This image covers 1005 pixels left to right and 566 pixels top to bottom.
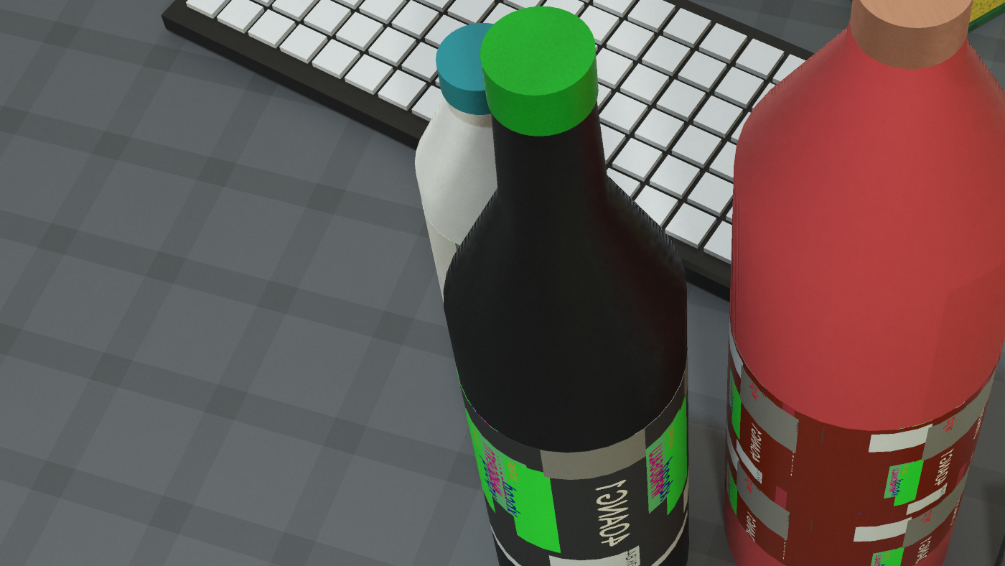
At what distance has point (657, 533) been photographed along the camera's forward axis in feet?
2.143

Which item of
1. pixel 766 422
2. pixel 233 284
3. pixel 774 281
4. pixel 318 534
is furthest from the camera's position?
pixel 233 284

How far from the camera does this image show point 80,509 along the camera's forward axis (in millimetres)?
755

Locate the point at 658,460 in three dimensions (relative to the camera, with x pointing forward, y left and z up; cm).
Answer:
(60.9, -5.2, -5.9)

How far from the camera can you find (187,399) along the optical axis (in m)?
0.779

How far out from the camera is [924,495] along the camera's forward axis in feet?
2.021

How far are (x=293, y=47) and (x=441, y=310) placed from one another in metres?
0.157

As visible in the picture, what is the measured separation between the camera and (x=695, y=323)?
0.777 metres

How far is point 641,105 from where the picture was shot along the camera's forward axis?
32.36 inches

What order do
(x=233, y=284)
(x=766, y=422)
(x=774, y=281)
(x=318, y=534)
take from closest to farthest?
(x=774, y=281) → (x=766, y=422) → (x=318, y=534) → (x=233, y=284)

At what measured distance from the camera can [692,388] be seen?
760 millimetres

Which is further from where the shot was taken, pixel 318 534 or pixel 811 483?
pixel 318 534

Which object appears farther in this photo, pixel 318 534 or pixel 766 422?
pixel 318 534

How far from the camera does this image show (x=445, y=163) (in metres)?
0.650

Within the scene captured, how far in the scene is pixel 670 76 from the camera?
0.833 meters

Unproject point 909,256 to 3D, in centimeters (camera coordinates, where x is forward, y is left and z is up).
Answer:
(49.8, -11.1, 0.7)

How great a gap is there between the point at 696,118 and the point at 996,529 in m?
0.224

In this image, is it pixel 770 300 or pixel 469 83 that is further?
pixel 469 83

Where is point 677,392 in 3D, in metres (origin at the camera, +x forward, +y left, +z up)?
(0.590, -0.056, -0.035)

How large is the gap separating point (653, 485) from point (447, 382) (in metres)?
0.171

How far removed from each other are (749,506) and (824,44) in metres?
0.279

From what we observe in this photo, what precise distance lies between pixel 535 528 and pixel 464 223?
4.40 inches

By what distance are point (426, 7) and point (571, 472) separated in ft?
1.110
